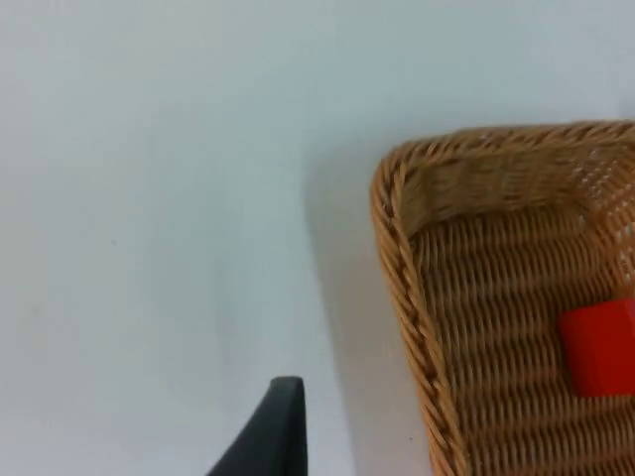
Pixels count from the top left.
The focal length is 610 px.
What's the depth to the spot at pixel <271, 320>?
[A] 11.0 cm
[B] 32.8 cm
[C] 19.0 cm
B
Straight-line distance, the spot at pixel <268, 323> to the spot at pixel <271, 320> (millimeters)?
2 mm
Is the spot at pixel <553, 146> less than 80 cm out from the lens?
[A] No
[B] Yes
B
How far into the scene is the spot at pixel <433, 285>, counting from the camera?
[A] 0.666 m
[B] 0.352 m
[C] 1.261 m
B
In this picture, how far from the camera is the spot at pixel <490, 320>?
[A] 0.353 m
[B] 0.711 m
A
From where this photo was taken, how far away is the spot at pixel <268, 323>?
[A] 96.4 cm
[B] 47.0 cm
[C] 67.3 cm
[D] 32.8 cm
D
